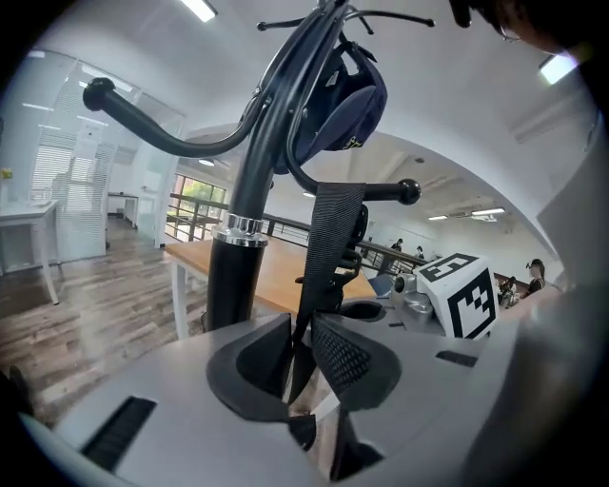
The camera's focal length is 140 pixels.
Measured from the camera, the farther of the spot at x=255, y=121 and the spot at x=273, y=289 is the spot at x=273, y=289.
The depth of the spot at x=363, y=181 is four thousand seven hundred twenty-one millimetres.
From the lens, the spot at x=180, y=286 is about five hundred fifty-four millimetres away.
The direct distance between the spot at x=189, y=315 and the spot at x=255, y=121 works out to one thousand five hundred forty-one millimetres.
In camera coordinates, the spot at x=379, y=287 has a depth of eight hundred twenty-two millimetres.
